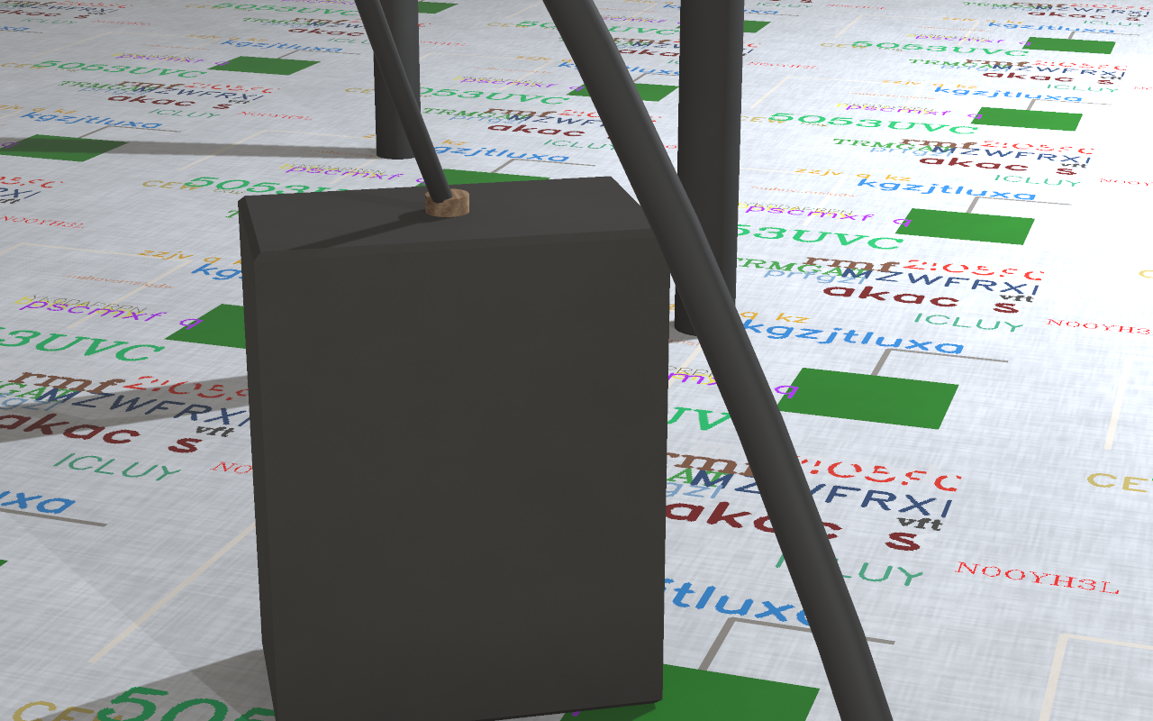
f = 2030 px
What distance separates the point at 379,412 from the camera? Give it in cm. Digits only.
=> 55.2
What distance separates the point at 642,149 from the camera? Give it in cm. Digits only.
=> 25.5
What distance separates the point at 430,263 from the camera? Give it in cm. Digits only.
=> 54.1
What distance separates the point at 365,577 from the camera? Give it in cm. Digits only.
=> 56.7
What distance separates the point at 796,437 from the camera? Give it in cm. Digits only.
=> 80.7
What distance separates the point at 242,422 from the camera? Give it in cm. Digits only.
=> 82.2
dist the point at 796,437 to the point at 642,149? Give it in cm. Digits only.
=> 56.1
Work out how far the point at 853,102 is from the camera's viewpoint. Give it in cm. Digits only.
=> 140.7
